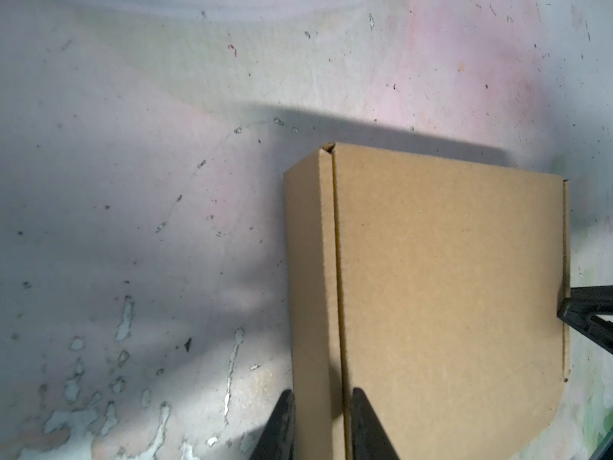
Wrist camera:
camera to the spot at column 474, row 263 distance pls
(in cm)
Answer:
About 13.5 cm.
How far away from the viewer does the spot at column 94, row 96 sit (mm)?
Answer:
About 107 mm.
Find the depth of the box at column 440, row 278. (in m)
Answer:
About 0.123 m.
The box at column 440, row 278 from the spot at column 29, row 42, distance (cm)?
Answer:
About 18.3 cm.
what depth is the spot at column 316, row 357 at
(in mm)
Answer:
About 103 mm.
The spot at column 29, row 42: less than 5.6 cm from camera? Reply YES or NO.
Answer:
NO.
